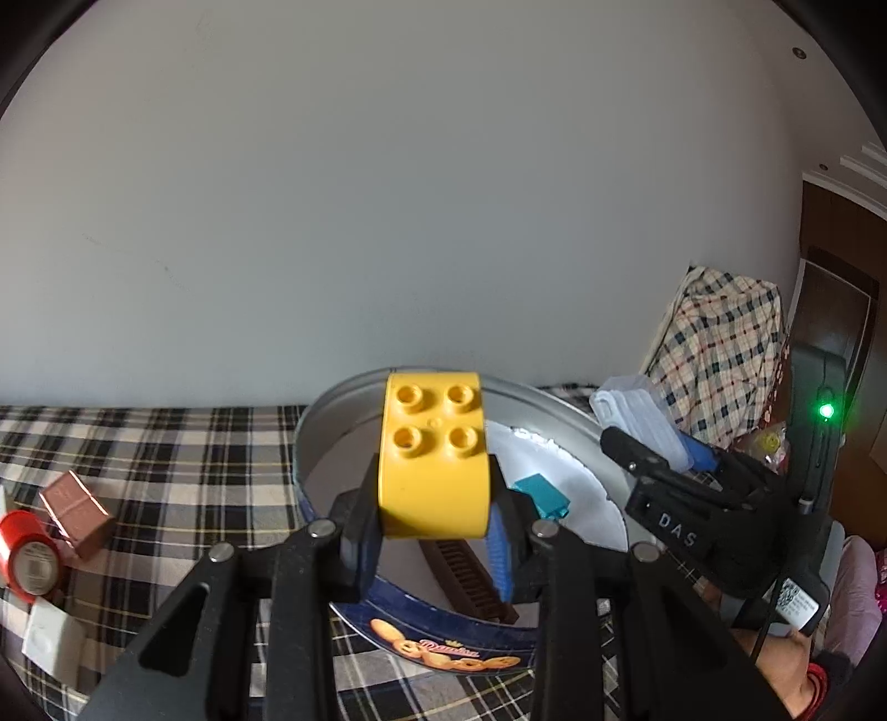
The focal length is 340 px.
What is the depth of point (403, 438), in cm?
10.0
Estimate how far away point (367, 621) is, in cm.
13.0
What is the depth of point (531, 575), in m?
0.07
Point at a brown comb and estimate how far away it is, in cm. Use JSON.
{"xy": [469, 577], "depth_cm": 18.3}
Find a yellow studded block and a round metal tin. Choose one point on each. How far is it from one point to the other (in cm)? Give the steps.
Yellow studded block: pixel (433, 461), depth ≈ 9.7 cm
Round metal tin: pixel (333, 411), depth ≈ 27.7 cm
Difference across the image ≈ 8.4 cm
Depth difference = 27.7 − 9.7 = 18.0 cm
Total distance = √(difference across the image² + depth difference²) = √(8.4² + 18.0²) = 19.9 cm
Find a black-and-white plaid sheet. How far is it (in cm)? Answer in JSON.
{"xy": [167, 444], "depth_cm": 24.2}
